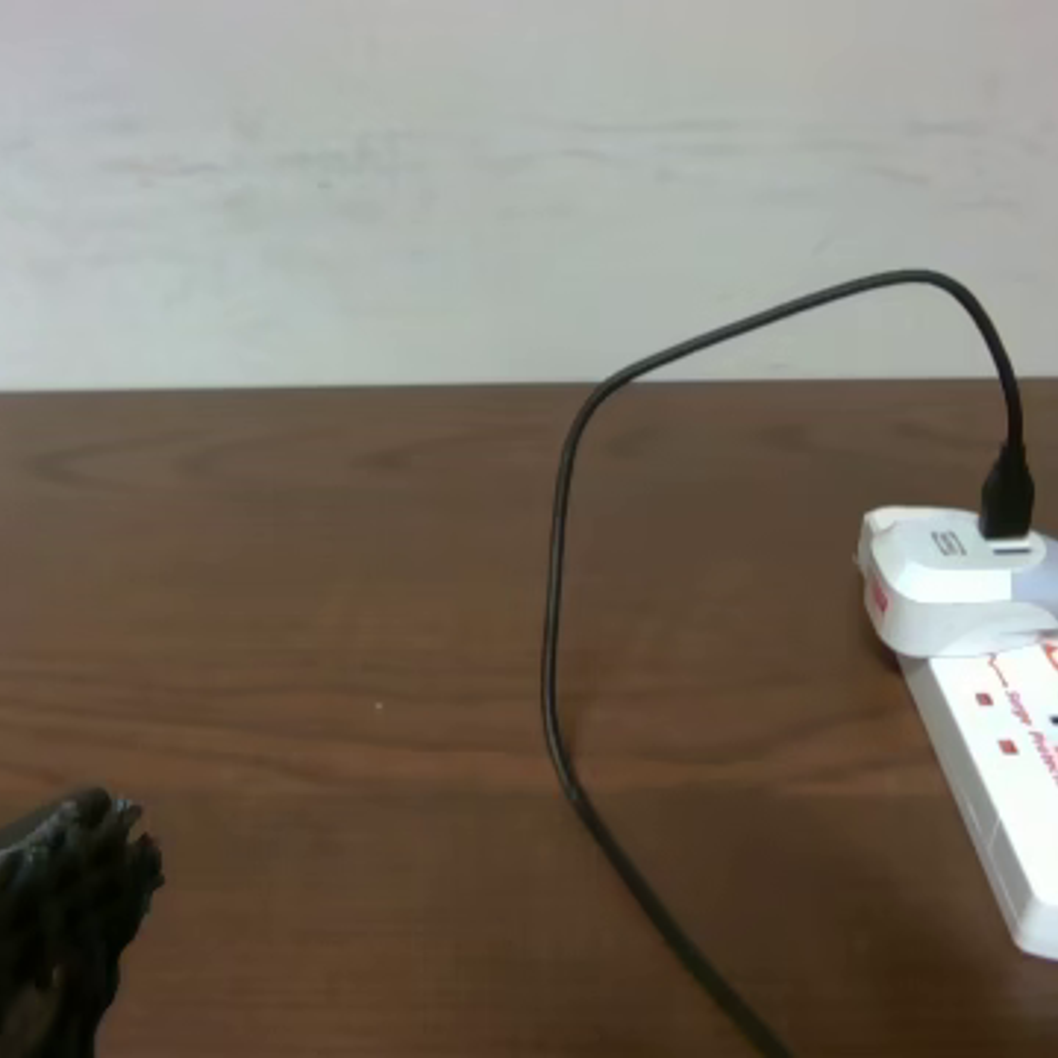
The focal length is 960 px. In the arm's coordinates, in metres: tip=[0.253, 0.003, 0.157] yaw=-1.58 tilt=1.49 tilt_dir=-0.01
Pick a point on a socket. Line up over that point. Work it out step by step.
Socket: at (1018, 733)
Where the gripper would land: below the image
Offset right in the image ≈ 0.126 m
Offset up in the image ≈ 0.164 m
Image right, in the arm's axes = (cos(yaw), sin(yaw)) = (cos(-1.58), sin(-1.58)) = (-0.009, -1.000)
Image up, in the arm's axes = (-sin(yaw), cos(yaw)) = (1.000, -0.009)
Move = offset right · image right + offset up · image up = 0.126 · (-0.009, -1.000) + 0.164 · (1.000, -0.009) = (0.163, -0.127) m
Goal = tip + move = (0.253, 0.003) + (0.163, -0.127) = (0.416, -0.124) m
Length of the move = √(0.163² + (-0.127)²) = 0.207 m
Lined up already (within 0.02 m)? 0.207 ≥ 0.02, so no
